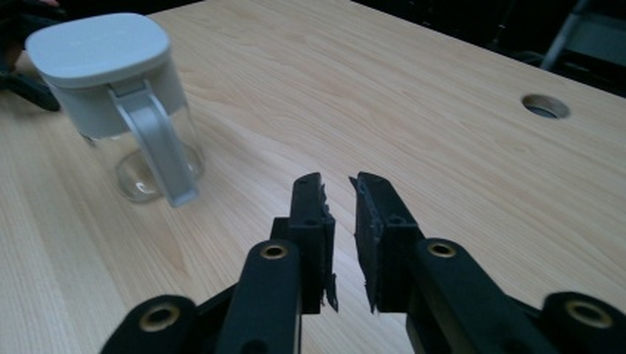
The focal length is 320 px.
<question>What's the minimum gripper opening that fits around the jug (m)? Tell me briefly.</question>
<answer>0.073 m or so.</answer>
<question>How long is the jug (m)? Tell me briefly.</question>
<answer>About 0.137 m, I think.</answer>
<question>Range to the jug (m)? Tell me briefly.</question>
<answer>I'd estimate 0.179 m.</answer>
